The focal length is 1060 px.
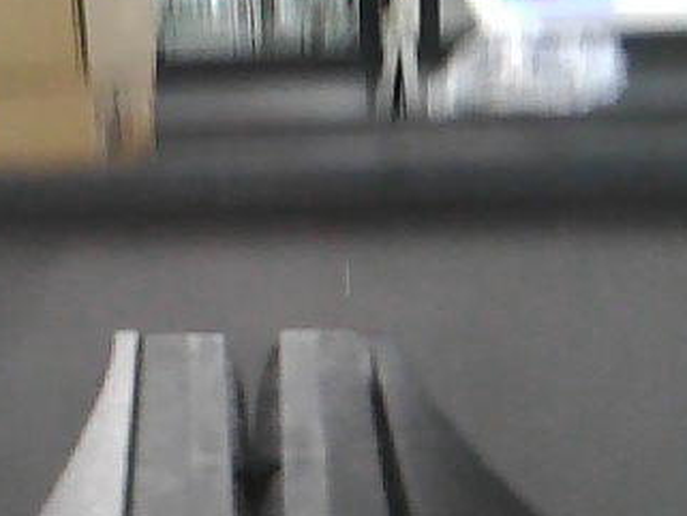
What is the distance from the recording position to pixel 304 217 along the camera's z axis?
3.260ft

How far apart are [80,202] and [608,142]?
0.494 metres

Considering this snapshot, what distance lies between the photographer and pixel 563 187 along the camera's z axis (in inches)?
37.97

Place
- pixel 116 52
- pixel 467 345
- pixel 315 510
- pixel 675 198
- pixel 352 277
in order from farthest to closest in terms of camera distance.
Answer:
pixel 116 52 → pixel 675 198 → pixel 352 277 → pixel 467 345 → pixel 315 510

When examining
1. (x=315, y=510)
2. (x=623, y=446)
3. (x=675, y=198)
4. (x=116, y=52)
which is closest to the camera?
(x=315, y=510)

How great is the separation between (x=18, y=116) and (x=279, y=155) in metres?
0.257

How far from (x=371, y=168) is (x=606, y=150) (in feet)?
0.673

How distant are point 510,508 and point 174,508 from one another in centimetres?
2.7

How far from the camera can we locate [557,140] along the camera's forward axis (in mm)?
968

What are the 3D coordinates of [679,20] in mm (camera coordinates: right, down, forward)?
(609, -434, 1958)

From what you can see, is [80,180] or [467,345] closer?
[467,345]

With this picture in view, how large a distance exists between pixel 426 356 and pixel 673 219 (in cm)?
32.3

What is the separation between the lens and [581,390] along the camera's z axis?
2.408ft

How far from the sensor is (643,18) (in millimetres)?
2008

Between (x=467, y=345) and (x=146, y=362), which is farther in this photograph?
(x=467, y=345)

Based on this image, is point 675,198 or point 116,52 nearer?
point 675,198

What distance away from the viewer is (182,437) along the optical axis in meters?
0.093

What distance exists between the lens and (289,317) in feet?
2.743

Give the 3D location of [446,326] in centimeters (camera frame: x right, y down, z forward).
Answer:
(7.6, 5.0, 81.7)

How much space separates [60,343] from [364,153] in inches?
12.86

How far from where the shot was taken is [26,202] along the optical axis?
0.998 metres

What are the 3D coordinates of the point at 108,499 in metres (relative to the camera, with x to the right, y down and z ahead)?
(-0.019, 0.019, 0.088)

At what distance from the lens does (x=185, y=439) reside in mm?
93
